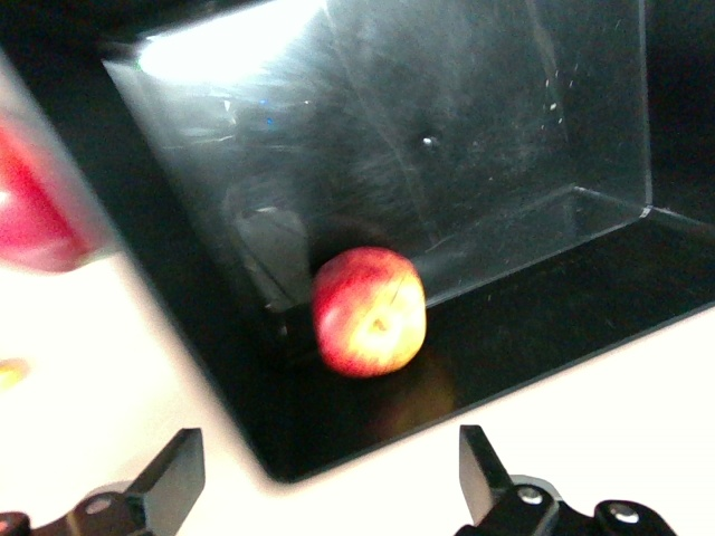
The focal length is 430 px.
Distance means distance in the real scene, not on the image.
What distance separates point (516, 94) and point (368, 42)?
9.9cm

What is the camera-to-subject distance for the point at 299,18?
0.231 m

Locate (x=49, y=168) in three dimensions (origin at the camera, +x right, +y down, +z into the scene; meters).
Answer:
(-0.145, -0.049, 0.200)

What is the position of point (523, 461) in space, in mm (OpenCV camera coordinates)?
(154, 179, 408)

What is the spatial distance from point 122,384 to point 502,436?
0.314 meters

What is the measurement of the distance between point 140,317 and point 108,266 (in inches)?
1.52

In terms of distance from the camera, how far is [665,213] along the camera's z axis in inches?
12.16

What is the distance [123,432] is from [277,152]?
9.07 inches

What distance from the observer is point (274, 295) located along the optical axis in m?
0.292

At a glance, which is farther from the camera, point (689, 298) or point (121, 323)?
point (121, 323)

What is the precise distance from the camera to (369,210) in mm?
281

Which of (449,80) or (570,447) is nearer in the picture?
(449,80)

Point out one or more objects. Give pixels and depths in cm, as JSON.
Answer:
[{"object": "glossy box wall", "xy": [447, 134], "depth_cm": 27.1}]

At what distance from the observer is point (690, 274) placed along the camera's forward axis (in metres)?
0.263

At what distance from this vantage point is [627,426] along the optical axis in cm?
41.6

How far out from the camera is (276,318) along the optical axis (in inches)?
11.76

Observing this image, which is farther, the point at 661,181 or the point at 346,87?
the point at 661,181

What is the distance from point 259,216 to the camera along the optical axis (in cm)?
26.9
